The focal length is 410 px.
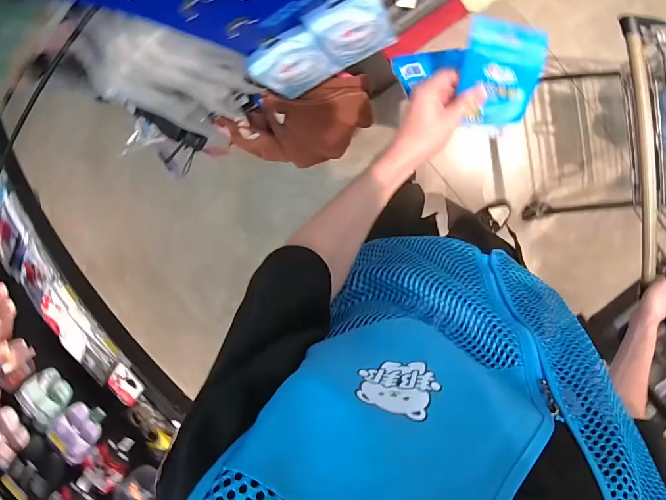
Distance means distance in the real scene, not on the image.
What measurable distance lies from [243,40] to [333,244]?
0.770 ft

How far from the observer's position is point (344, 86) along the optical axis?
84.7cm

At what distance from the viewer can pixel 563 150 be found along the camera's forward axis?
1.260 meters

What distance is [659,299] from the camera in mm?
458

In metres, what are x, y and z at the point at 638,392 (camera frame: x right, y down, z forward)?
(0.390, 0.195, 0.395)

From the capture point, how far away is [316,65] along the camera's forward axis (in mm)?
494

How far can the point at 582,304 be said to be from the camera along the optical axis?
54.98 inches

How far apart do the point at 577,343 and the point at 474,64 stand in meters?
0.311

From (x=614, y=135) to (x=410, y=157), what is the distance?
1238mm

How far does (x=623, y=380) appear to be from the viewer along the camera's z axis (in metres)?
0.419

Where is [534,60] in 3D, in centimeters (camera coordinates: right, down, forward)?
(20.5, -20.7, 35.8)

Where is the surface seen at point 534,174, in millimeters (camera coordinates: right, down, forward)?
(715, -278, 1306)

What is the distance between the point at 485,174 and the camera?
136.1 cm

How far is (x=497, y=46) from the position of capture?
36.8 cm

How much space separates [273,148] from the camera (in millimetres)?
870
